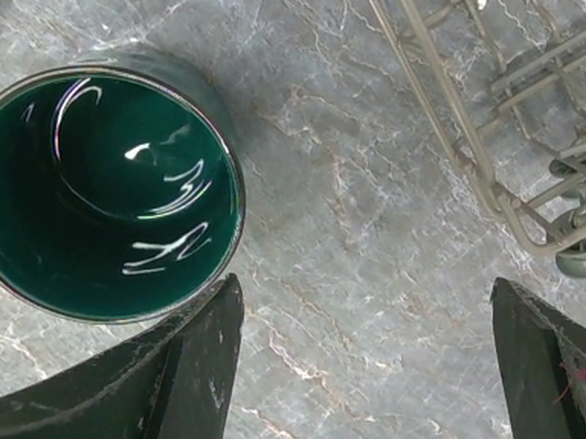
Does the glossy dark green mug near column 99, row 185 fall outside a 9 cm radius around the gripper's fingertips?
a: No
b: Yes
=> b: Yes
With the gripper held still, toward which side of the image should the dish rack near column 582, row 72 be moved to come in line with it?
a: right
b: left
=> b: left
